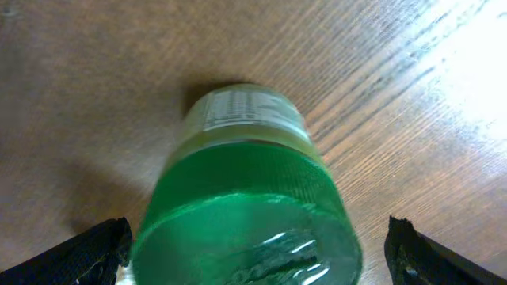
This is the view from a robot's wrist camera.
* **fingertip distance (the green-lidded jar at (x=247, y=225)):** 4 cm.
